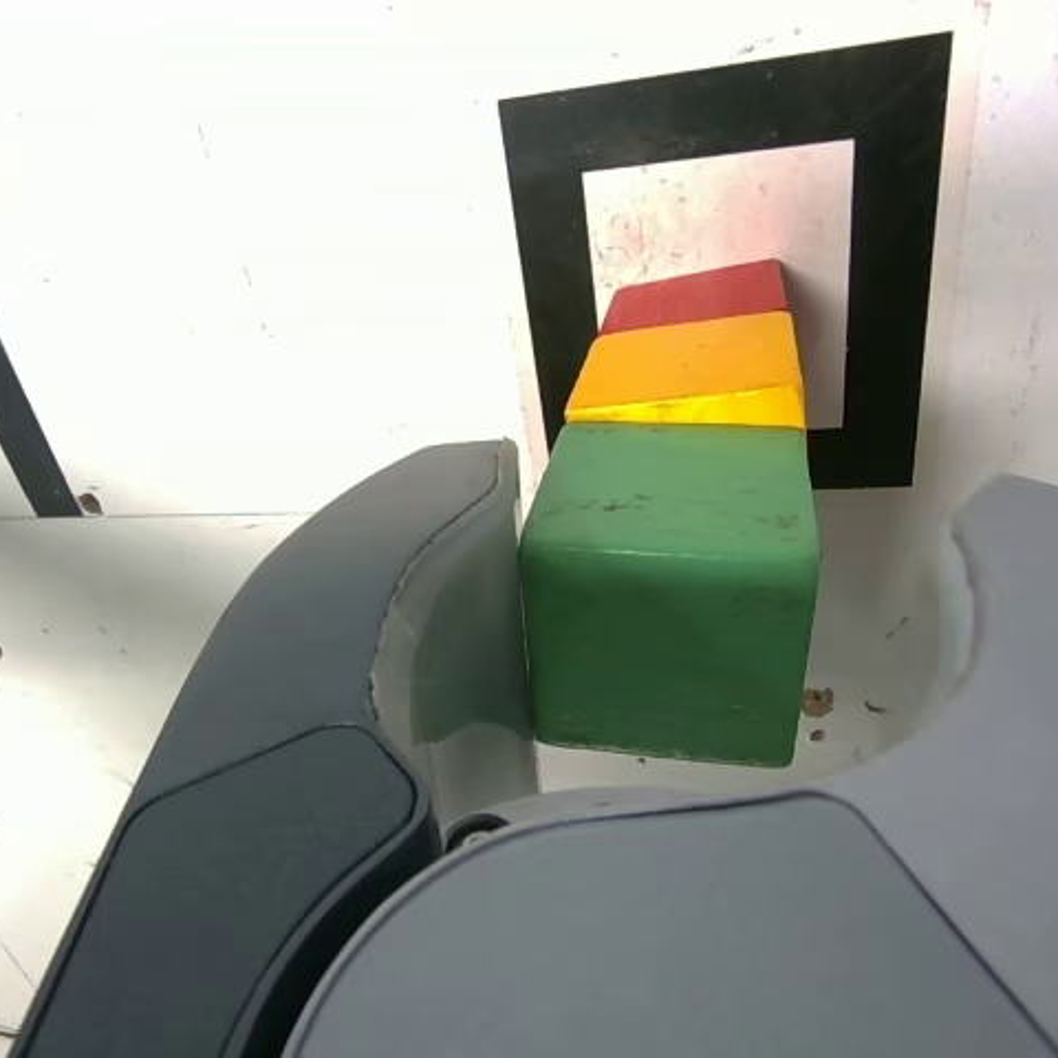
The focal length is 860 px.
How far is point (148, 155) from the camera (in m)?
0.226
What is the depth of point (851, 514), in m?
0.236
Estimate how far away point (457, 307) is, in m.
0.230
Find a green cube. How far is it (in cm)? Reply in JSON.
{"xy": [671, 545], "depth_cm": 11.4}
